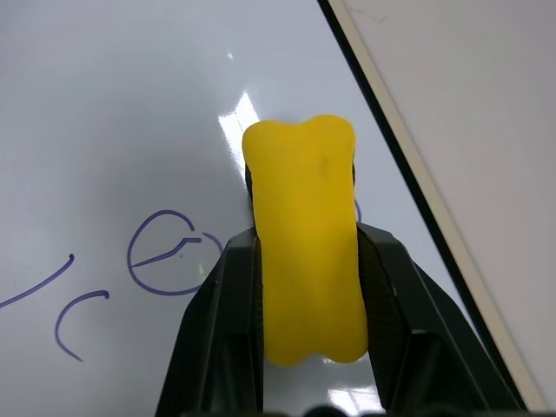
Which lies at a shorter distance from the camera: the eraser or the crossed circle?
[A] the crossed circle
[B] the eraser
B

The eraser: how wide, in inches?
1.0 inches.

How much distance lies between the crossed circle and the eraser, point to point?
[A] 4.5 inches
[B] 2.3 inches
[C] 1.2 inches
B

